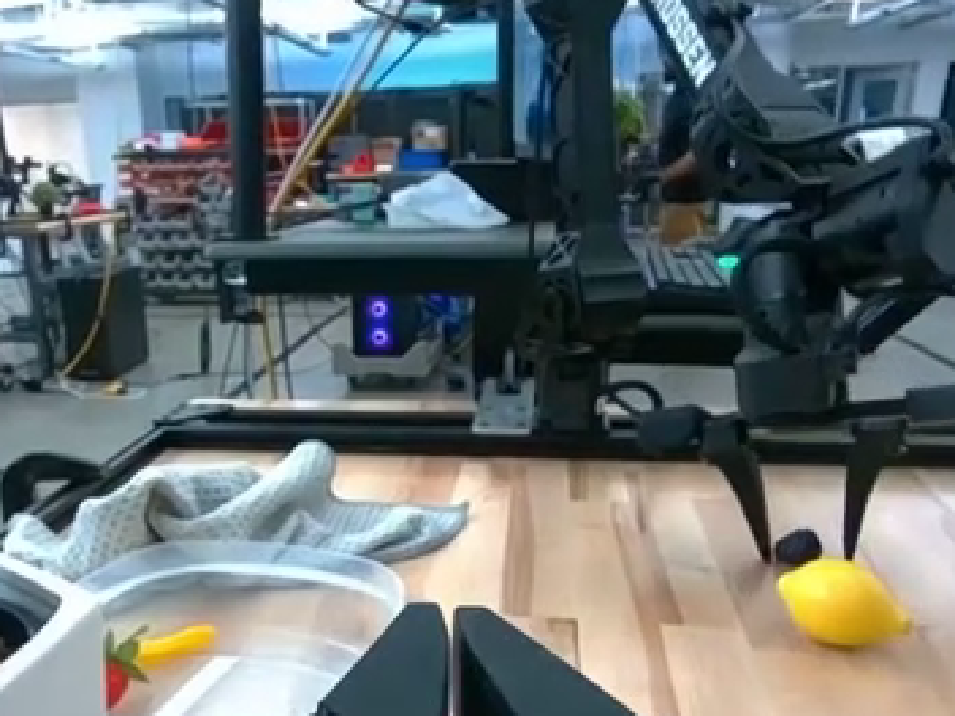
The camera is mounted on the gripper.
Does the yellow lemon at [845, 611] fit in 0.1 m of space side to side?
Yes
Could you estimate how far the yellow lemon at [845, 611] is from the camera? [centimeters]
Around 46.9 cm
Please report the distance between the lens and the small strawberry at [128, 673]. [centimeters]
Around 46.4 cm
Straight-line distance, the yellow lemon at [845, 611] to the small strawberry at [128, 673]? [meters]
Around 0.384 m
